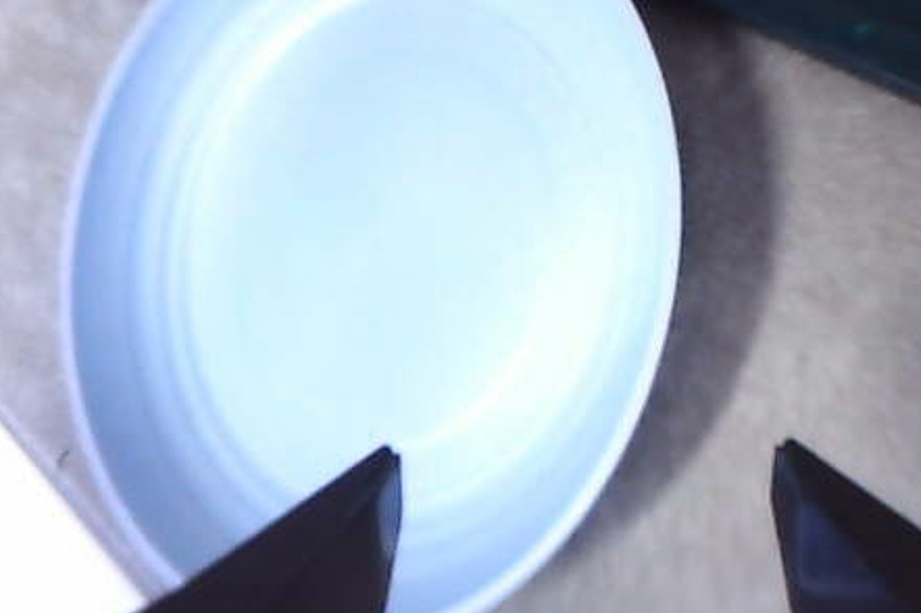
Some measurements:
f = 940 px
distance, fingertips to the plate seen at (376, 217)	16.0 centimeters
